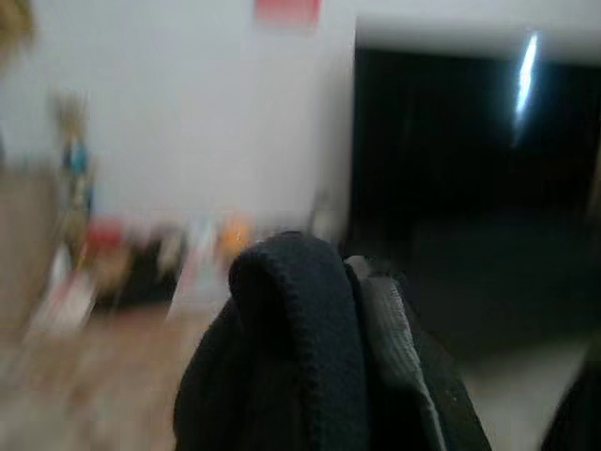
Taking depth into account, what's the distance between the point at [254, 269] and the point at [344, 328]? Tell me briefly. Just about 1.9 cm.
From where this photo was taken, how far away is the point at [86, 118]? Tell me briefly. Close to 98.6 cm.
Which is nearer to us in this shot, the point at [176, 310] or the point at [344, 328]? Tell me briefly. The point at [344, 328], I think.
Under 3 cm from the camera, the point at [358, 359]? nope
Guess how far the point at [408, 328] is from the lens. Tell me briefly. 6.6 cm from the camera.
